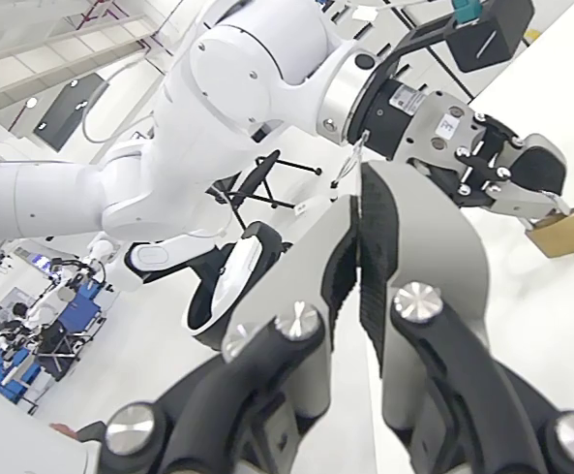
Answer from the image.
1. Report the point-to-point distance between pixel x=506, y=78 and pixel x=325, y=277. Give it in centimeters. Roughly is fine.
~60 cm
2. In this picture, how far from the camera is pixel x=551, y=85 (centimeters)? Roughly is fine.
~48 cm
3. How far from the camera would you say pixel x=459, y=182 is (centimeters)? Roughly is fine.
~32 cm
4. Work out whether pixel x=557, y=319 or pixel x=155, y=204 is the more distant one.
pixel x=155, y=204
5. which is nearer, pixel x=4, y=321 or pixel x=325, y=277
pixel x=325, y=277
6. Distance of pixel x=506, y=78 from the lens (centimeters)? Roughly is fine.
~58 cm
